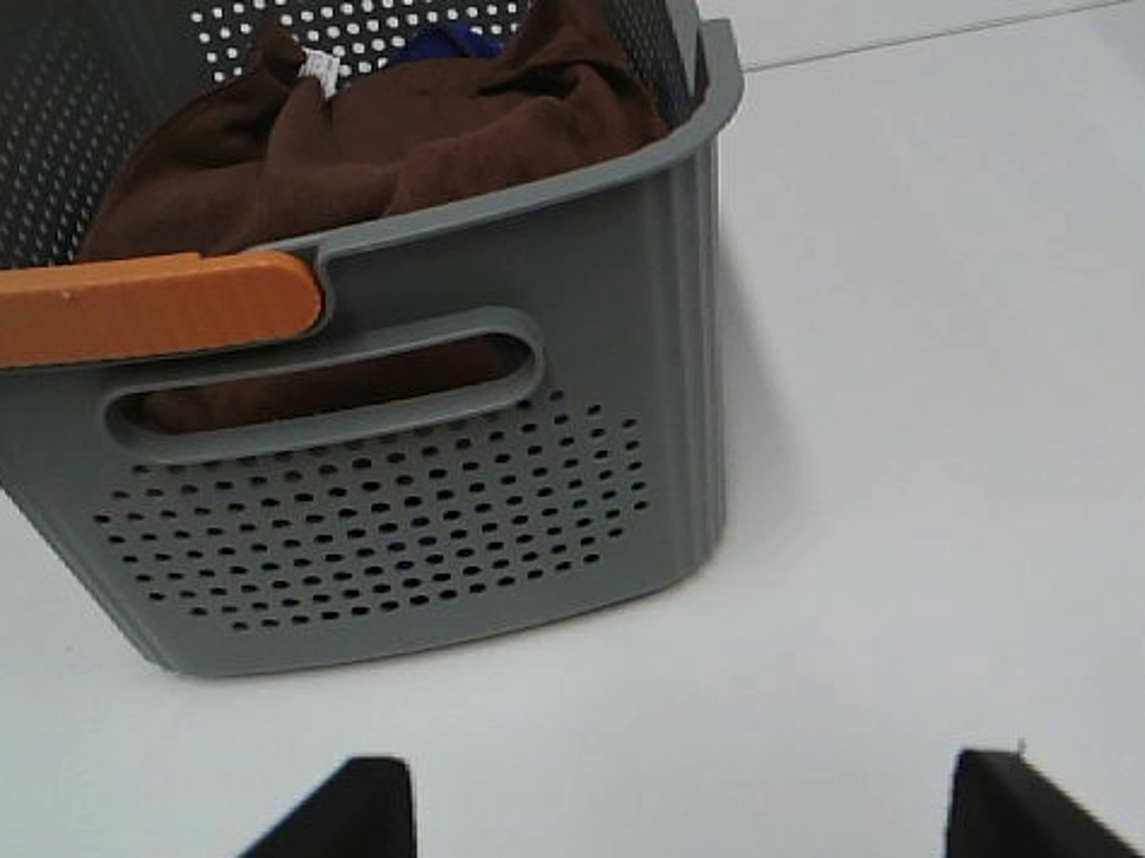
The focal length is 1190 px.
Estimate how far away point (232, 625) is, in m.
0.42
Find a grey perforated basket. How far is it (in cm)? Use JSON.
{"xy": [553, 492], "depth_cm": 39.3}
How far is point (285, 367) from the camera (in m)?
0.32
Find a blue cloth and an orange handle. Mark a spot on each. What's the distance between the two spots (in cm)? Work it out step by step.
Blue cloth: pixel (447, 42), depth ~ 61.7 cm
Orange handle: pixel (179, 302), depth ~ 29.5 cm
Gap in the image plane ~ 19.4 cm
Depth gap = 61.7 - 29.5 = 32.2 cm
Distance = sqrt(gap in the image plane**2 + depth gap**2) = sqrt(19.4**2 + 32.2**2) = 37.6 cm
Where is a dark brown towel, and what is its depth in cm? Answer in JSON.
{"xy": [350, 169], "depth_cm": 40.5}
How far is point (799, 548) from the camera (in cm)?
47.0
